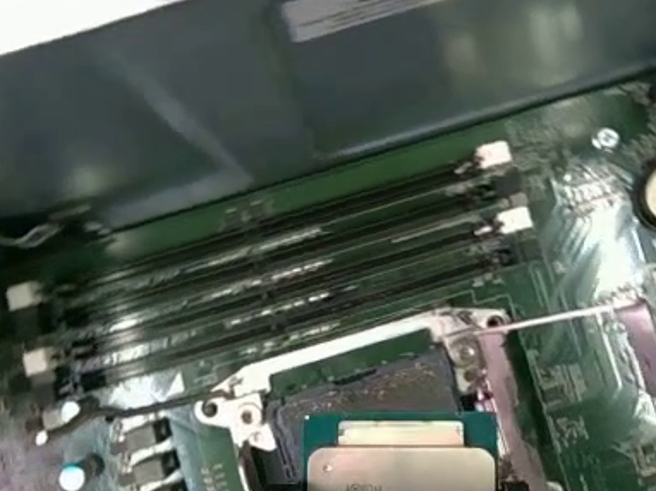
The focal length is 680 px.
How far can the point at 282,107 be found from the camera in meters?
0.154

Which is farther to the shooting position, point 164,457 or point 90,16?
point 164,457

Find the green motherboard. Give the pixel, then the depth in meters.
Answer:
(622,272), 0.212 meters

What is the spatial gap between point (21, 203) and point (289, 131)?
0.071 m

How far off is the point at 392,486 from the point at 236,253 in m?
0.096

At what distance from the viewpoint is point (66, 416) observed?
21.3 centimetres

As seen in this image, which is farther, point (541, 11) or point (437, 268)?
point (437, 268)

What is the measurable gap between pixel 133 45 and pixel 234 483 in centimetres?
15.2

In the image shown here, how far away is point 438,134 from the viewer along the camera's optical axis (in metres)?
0.217

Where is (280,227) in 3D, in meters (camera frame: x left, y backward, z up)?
(0.015, -0.219, 0.006)

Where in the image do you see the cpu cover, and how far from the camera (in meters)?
[613, 418], 0.209 meters

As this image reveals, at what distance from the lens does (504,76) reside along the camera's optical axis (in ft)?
0.598

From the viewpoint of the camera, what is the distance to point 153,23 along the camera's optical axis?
77mm

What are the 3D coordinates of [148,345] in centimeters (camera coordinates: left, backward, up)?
(5.7, -22.0, -3.2)

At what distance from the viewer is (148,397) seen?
21.9 cm

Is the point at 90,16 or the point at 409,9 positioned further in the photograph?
the point at 409,9

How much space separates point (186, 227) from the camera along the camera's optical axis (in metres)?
0.223

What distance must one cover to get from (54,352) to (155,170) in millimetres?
69

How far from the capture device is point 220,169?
193 millimetres
